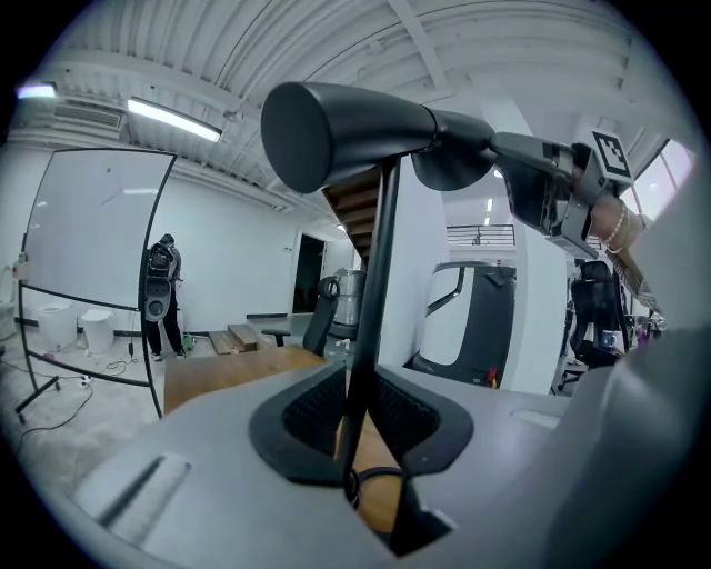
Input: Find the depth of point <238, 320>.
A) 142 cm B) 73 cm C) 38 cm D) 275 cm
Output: D) 275 cm
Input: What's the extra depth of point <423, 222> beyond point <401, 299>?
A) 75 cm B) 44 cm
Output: B) 44 cm
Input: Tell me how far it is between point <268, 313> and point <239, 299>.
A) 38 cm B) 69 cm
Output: B) 69 cm
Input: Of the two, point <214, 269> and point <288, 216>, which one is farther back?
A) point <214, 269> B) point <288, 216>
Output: B) point <288, 216>
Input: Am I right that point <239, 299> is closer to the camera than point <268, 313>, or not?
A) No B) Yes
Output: B) Yes
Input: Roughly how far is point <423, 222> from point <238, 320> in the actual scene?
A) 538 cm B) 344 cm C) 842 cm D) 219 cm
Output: B) 344 cm
